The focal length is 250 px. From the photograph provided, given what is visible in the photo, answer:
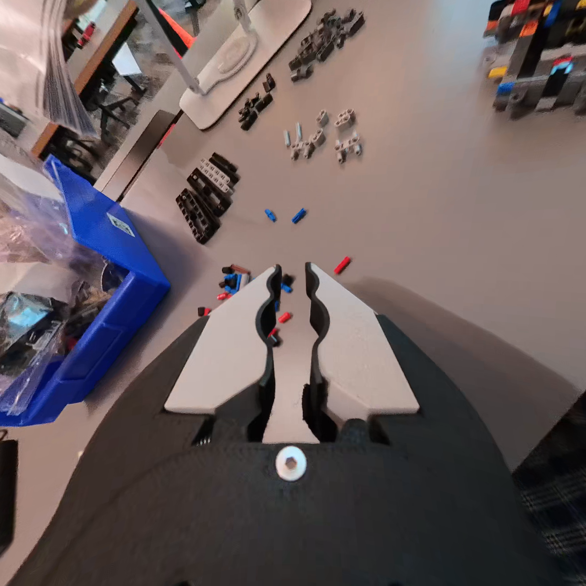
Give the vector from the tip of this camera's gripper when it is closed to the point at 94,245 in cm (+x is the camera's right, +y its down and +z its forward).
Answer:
(-17.4, -2.6, 6.4)

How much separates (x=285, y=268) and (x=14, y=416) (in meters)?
0.32

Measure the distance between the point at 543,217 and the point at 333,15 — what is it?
336 millimetres

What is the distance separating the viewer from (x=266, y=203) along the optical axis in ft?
0.85

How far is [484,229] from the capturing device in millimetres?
154

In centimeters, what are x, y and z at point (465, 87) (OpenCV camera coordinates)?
(13.3, -15.8, 19.0)

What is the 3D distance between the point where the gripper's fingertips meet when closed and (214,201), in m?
0.20

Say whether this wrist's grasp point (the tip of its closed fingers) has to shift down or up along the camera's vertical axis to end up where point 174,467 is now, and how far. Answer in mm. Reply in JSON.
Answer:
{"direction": "down", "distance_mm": 50}

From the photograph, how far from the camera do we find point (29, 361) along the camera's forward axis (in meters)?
0.23

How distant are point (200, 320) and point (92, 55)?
1.80 metres

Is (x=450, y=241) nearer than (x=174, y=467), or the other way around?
(x=174, y=467)

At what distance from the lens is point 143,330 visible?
0.956 feet

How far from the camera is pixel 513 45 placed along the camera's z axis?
0.18 meters

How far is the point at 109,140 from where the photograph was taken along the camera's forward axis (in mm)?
3132

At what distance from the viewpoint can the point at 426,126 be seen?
19.6 centimetres

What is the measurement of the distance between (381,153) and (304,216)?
0.08 metres

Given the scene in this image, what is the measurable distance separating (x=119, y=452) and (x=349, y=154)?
0.25 m

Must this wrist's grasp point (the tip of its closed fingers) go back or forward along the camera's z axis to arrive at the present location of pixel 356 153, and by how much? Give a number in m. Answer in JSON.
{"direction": "forward", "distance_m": 0.065}

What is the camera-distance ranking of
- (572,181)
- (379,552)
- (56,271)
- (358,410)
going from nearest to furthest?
(379,552) < (358,410) < (572,181) < (56,271)

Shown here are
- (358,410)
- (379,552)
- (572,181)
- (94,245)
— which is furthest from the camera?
(94,245)

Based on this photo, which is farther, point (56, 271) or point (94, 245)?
point (56, 271)

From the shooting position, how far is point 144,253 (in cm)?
31.2

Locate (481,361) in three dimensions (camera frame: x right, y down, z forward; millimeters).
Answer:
(104, 38, 136)

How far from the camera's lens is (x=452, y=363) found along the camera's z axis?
0.14 meters

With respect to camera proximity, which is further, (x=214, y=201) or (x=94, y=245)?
(x=214, y=201)

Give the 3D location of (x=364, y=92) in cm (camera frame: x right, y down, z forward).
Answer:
(7.0, -19.5, 23.9)

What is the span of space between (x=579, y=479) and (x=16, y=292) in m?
0.47
